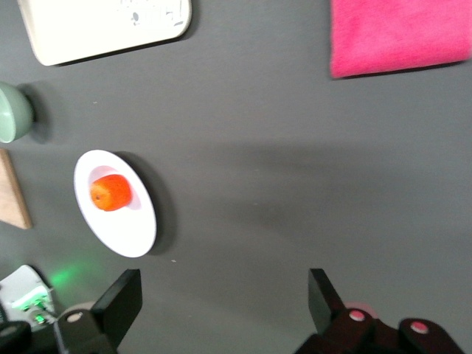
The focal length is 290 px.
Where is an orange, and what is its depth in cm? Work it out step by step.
Location: (110, 192)
Edges: (91, 199), (129, 186)
Apparent size = √((129 - 91)² + (199 - 186)²) = 40 px
True size ≈ 7.1 cm
Depth = focal length · true size / apparent size = 290 · 7.1 / 40 = 51.5 cm
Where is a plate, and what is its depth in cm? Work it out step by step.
Location: (127, 228)
Edges: (89, 151), (141, 255)
Apparent size = √((141 - 89)² + (255 - 151)²) = 116 px
True size ≈ 21.8 cm
Depth = focal length · true size / apparent size = 290 · 21.8 / 116 = 54.5 cm
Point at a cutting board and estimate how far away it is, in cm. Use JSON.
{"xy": [13, 212], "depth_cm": 84.5}
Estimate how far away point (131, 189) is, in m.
0.53
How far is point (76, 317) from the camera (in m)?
0.10
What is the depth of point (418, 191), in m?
0.31
